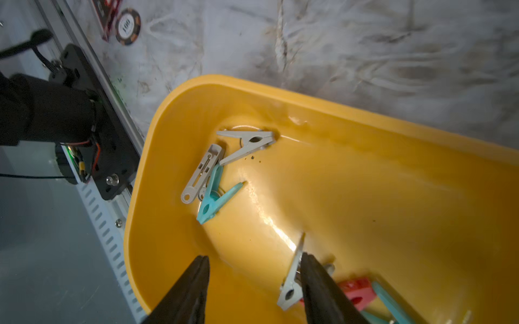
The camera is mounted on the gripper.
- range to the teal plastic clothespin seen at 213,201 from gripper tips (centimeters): 8.6
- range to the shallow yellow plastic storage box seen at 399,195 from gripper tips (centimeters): 11.4
